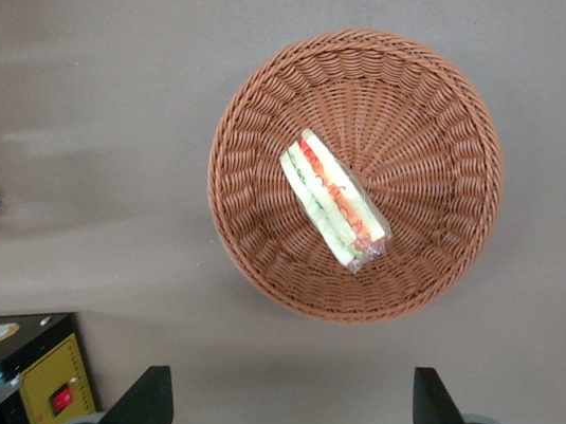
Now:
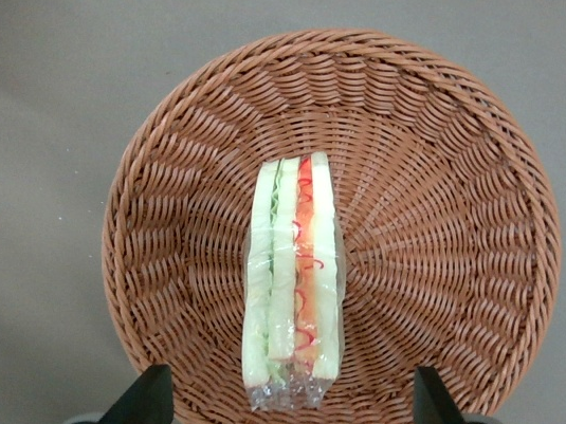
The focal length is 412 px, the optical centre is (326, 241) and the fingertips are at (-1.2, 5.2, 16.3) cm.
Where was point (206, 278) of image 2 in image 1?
[294, 242]
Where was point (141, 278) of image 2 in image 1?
[261, 262]
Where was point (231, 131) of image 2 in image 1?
[251, 154]
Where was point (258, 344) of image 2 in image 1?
[337, 243]
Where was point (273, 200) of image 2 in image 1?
[298, 173]
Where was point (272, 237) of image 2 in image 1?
[310, 191]
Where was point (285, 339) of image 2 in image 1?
[348, 233]
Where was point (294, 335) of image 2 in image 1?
[352, 228]
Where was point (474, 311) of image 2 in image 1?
[458, 189]
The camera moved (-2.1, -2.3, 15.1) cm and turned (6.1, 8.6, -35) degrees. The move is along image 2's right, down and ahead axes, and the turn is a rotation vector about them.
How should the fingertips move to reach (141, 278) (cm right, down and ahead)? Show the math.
Match in image 1: (261, 262)
Lens distortion: small
Corrected for the turn = (261, 262) rotated by (-6.1, -8.6, 35) degrees = (185, 243)
Disparity in x = 185 - 141 = 44 px
Pixels from centre = 185 - 326 = -141 px
Depth = (focal length × move right - pixels from centre × move ahead) / disparity = (412 × (-2.1) - (-141) × 15.1) / 44 = (-865.2 - (-2129.1)) / 44 = 1263.9 / 44 = 28.7 cm
Right of the camera ≈ -13.0 cm
Down from the camera ≈ 2.6 cm
Offset = (right, down, depth) - fingertips = (-13.0, 2.6, 28.7) - (-1.2, 5.2, 16.3) = (-11.8, -2.6, 12.4) cm
Would the fingertips close on that exact spot? no
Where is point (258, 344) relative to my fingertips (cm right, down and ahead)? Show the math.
Match in image 1: (337, 243)
Lens distortion: small
Corrected for the turn = (337, 243) rotated by (-6.1, -8.6, 35) degrees = (262, 272)
Disparity in y = 272 - 344 = -72 px
Pixels from centre = 272 - 241 = 31 px
Depth = (focal length × move down - pixels from centre × move ahead) / disparity = (412 × (-2.3) - 31 × 15.1) / (-72) = (-947.6 - 468.1) / (-72) = -1415.7 / (-72) = 19.7 cm
Right of the camera = (x - centre x) × depth / focal length = (258 - 326) × 19.7 / 412 = -3.3 cm
Down from the camera = (y - centre y) × depth / focal length = (344 - 241) × 19.7 / 412 = 4.9 cm
Offset = (right, down, depth) - fingertips = (-3.3, 4.9, 19.7) - (-1.2, 5.2, 16.3) = (-2.1, -0.3, 3.4) cm
Would the fingertips close on that exact spot? no
